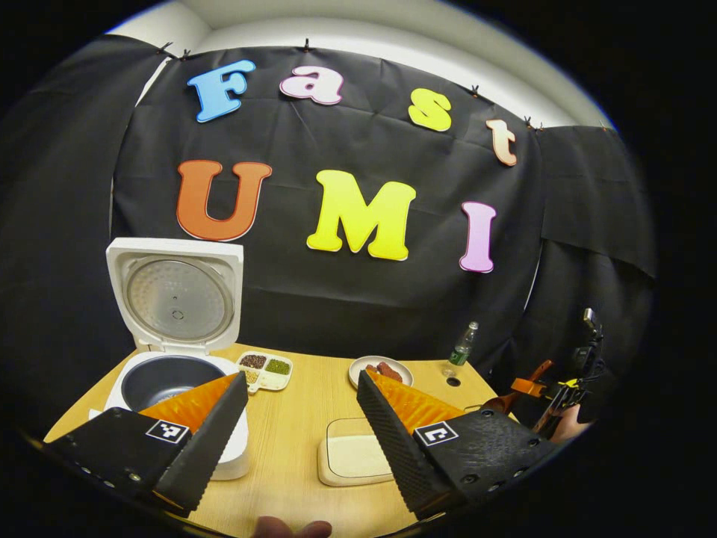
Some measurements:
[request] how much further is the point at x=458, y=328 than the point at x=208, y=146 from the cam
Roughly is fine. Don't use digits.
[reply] thirty-four centimetres
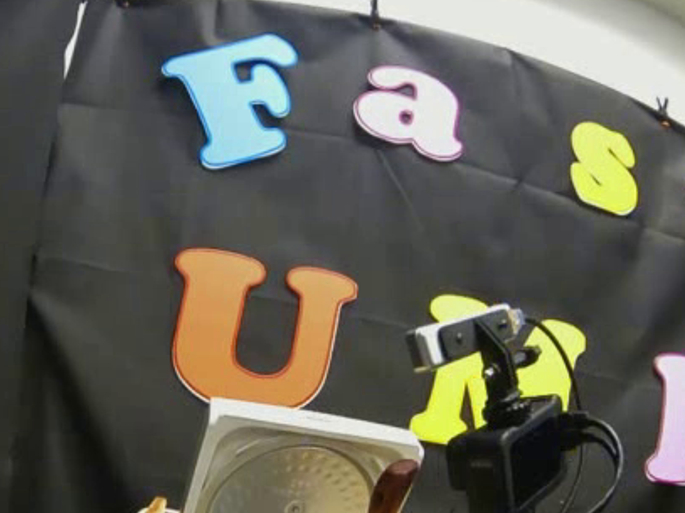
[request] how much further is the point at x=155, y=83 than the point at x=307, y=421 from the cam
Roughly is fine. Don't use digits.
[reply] fifty-two centimetres
